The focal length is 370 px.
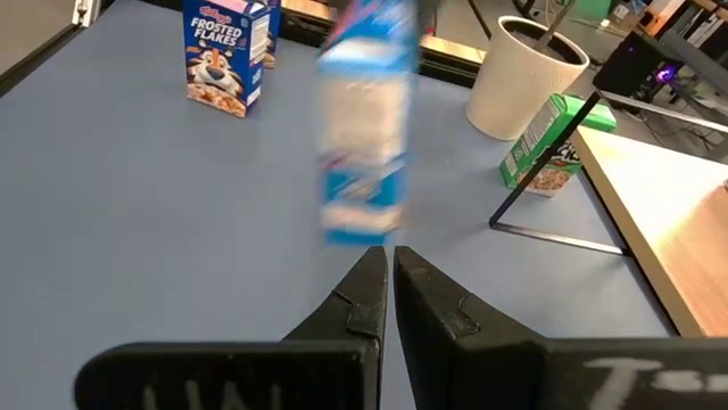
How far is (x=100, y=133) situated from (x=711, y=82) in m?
3.73

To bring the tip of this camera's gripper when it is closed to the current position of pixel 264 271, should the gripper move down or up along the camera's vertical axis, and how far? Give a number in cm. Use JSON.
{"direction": "down", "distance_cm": 3.6}

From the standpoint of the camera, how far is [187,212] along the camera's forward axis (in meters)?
0.34

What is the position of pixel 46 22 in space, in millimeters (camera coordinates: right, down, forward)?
(-391, -228, 455)

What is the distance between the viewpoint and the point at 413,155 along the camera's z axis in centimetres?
48.3

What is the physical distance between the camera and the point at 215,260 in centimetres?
31.2

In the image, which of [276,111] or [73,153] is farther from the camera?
[276,111]

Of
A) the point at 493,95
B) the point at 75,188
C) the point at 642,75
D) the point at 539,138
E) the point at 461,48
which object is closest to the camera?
the point at 75,188

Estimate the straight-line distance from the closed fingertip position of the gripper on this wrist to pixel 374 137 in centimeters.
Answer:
7.4

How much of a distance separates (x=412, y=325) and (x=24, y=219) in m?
0.35

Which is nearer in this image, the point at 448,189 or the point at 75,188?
the point at 75,188

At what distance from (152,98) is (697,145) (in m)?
3.88

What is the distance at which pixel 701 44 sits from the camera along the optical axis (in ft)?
10.20

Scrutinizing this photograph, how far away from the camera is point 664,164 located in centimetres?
32.4

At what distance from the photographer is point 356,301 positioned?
7.2 centimetres

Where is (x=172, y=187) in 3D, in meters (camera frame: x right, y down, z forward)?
(-0.179, -0.019, 0.349)

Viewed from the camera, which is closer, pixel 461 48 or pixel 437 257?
pixel 437 257

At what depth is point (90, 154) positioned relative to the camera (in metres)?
0.35

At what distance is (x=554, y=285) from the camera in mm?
400

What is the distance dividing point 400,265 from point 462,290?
0.02 meters

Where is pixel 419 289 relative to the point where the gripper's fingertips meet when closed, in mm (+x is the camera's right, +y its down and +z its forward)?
(1, -1, -32)

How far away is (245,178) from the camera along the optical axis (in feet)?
1.25

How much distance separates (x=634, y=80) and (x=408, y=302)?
3729mm

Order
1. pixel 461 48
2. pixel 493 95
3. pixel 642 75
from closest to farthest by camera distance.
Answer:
pixel 493 95, pixel 461 48, pixel 642 75

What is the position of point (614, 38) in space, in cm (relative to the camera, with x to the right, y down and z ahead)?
(296.6, -199.4, 435.8)

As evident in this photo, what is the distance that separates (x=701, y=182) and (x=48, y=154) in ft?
1.90

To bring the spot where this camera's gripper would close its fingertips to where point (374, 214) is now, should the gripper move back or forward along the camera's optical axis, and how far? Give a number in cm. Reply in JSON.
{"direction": "forward", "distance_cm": 9.3}
